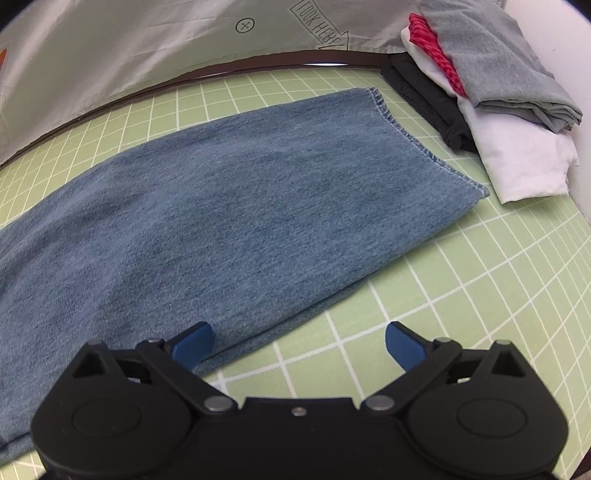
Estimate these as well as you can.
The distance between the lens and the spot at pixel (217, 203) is 0.20 m.
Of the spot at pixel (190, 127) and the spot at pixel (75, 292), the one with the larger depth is the spot at pixel (190, 127).
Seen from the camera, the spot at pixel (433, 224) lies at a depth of 0.20 m.
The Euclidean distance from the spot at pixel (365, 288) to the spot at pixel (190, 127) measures 0.24 m.
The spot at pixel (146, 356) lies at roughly 0.07 m from the camera.
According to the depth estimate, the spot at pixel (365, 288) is 0.19 m from the camera.
